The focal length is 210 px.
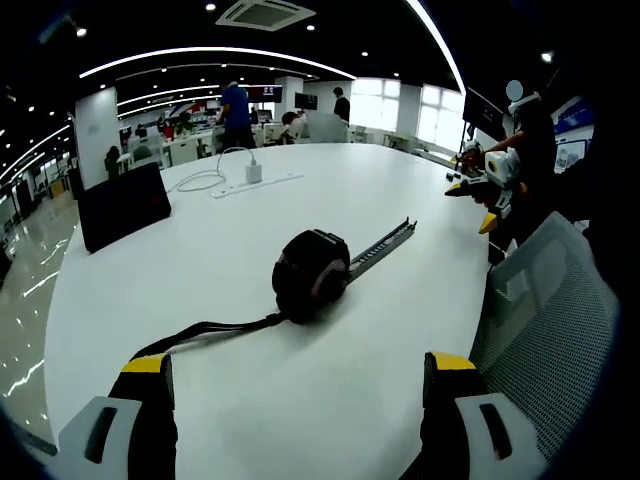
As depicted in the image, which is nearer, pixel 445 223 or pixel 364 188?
pixel 445 223

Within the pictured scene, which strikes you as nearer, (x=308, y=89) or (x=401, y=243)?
(x=401, y=243)

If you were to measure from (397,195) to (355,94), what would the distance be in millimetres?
6549

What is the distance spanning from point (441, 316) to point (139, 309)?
15.45 inches

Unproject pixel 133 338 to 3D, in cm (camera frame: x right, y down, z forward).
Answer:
(-20.4, 9.8, 17.3)

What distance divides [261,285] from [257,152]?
0.969m

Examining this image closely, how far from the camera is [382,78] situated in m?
4.134

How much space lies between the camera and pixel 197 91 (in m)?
4.395

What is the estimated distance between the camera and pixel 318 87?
5.646m

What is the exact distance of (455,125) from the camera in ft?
11.314

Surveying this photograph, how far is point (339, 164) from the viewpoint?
83.4 cm

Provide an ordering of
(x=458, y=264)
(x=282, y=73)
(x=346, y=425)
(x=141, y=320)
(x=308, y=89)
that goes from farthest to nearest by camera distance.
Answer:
(x=308, y=89) → (x=282, y=73) → (x=458, y=264) → (x=141, y=320) → (x=346, y=425)

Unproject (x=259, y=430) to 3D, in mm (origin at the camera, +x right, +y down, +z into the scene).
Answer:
(-39, 144, 127)

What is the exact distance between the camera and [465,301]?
247 mm

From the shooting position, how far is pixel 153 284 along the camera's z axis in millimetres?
244

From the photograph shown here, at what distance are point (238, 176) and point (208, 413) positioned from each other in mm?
658

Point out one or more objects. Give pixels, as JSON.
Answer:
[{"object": "ceiling light strips", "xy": [215, 49]}]

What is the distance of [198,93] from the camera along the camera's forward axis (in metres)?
4.485
